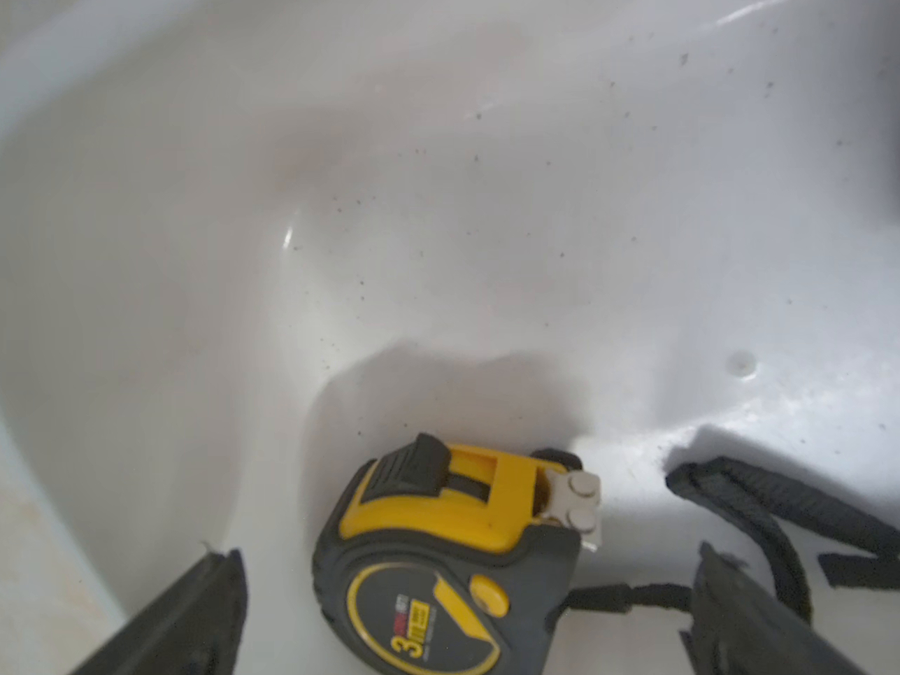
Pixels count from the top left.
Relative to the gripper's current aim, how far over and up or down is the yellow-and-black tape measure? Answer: 0.1 in to the right; 0.1 in up
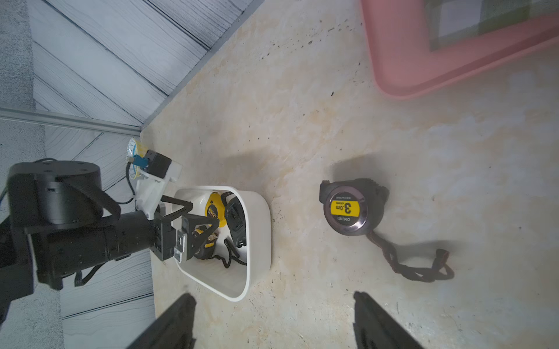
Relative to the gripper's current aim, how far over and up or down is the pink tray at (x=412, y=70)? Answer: 5.4 in to the right; 3.8 in up
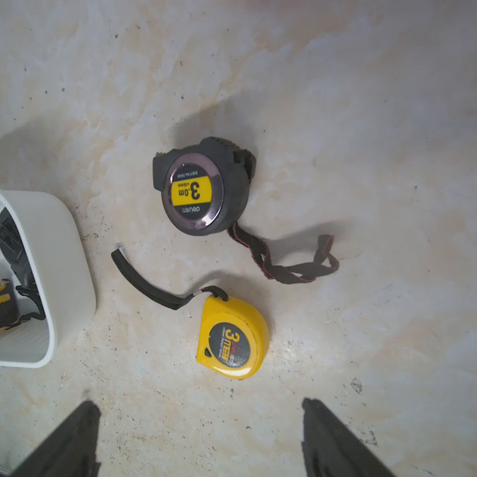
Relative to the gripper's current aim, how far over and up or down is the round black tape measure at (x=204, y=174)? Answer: 0.0 in to the left; 2.1 in up
